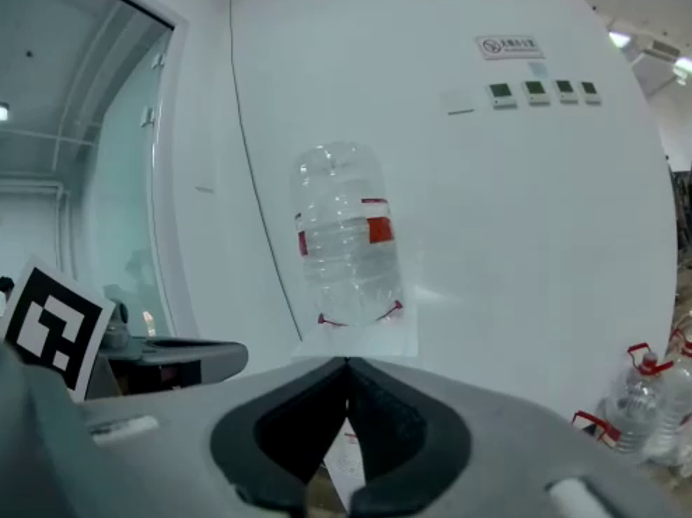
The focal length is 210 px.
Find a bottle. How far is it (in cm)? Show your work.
Pixel: (345, 234)
Opposite edges: (299, 243), (391, 226)
Span in pixels = sqrt((391 - 299)^2 + (243 - 226)^2) = 94 px
Actual span ≈ 22.3 cm
Distance from the camera = focal length * actual span / span in pixels = 210 * 22.3 / 94 = 49.8 cm
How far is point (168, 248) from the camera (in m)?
0.623
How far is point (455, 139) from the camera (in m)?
0.581
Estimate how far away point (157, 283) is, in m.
0.604
